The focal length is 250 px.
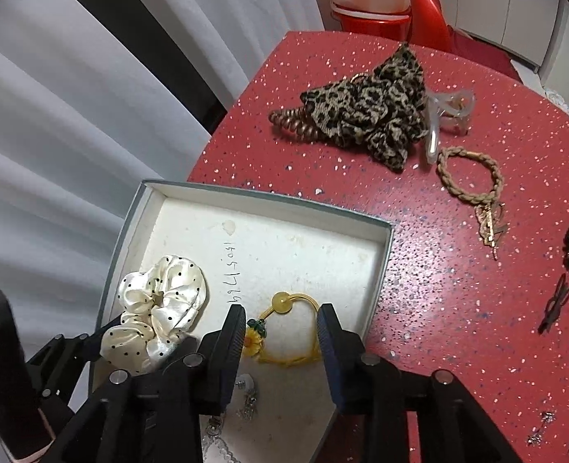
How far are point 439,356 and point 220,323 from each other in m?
0.157

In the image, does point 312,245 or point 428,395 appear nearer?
point 428,395

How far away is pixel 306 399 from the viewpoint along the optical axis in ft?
0.461

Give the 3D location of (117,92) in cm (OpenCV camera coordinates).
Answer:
(-22.6, -19.6, 25.2)

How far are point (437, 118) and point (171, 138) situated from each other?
0.383 metres

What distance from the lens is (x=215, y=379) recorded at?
6.9 centimetres

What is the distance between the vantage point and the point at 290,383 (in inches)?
5.79

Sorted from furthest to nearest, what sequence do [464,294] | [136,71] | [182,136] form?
[182,136] → [136,71] → [464,294]

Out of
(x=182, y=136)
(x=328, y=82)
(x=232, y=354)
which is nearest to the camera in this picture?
(x=232, y=354)

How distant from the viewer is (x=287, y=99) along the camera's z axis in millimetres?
233

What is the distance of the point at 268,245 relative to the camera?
182mm

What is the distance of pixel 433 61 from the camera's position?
202mm

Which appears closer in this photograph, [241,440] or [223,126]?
[241,440]

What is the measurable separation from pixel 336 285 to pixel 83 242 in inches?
14.17

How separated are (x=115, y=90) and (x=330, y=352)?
0.380 m

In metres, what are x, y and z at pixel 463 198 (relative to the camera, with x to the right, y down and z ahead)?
(0.130, -0.026, 0.150)

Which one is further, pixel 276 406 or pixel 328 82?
pixel 328 82

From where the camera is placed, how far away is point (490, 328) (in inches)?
4.74

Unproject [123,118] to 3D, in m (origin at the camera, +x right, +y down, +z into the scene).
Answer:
(-0.230, -0.168, 0.286)

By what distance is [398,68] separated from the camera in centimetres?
16.1

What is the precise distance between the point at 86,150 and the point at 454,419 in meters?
0.401

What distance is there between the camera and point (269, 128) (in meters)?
0.224

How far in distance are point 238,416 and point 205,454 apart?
5.9 centimetres
